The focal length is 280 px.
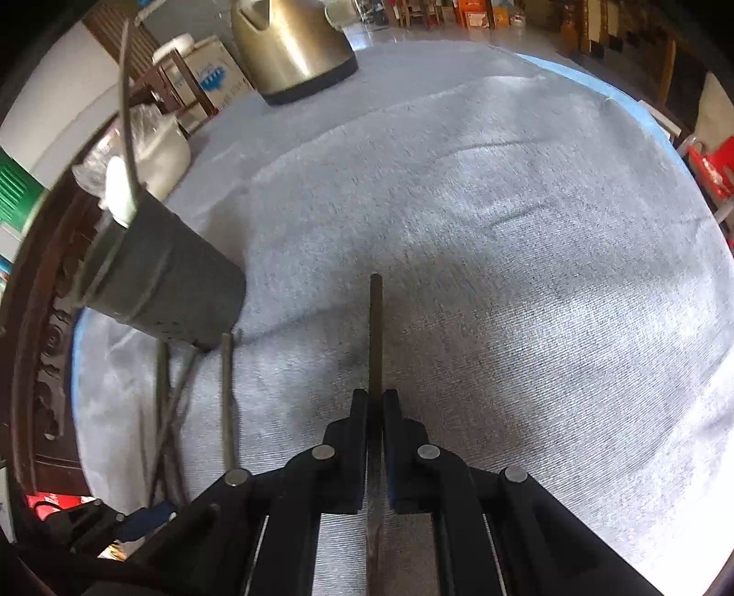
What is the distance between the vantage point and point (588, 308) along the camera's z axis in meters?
0.114

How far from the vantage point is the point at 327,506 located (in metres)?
0.063

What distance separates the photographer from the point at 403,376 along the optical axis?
133mm

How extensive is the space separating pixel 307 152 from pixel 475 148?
0.149 meters

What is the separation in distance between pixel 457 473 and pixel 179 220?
179 mm

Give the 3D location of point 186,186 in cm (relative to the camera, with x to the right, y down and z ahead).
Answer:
(-25.4, -18.8, 29.1)

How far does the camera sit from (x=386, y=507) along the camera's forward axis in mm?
114

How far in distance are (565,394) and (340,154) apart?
0.770 ft

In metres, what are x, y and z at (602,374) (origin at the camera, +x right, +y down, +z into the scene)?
(0.115, 0.025, 0.104)

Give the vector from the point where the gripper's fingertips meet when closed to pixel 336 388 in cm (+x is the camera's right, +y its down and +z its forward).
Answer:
(-1.9, -0.4, 1.1)

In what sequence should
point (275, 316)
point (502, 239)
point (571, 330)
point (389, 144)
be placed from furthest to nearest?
point (389, 144), point (275, 316), point (502, 239), point (571, 330)

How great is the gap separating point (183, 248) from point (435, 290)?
140 mm

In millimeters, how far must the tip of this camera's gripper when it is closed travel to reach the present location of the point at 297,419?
44

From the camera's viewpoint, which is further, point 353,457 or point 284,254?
point 284,254

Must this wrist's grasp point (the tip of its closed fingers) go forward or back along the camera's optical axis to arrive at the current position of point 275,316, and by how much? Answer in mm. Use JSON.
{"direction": "forward", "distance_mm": 37}

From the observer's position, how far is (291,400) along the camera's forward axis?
145mm

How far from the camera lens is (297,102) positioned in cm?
28.9

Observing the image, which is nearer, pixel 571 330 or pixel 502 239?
pixel 571 330

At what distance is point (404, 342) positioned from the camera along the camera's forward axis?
0.138 meters

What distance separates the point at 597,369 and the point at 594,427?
0.029 m

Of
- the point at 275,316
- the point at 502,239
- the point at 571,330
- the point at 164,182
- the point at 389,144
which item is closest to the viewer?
the point at 571,330

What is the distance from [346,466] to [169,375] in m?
0.184

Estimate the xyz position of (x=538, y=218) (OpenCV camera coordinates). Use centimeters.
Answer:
(10.0, -6.3, 13.9)

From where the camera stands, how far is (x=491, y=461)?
0.356 ft

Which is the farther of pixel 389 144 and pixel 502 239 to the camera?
pixel 389 144

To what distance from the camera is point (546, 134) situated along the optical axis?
0.516 ft

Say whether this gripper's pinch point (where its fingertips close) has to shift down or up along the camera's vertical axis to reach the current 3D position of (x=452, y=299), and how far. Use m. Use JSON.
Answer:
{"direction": "up", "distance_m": 0.049}
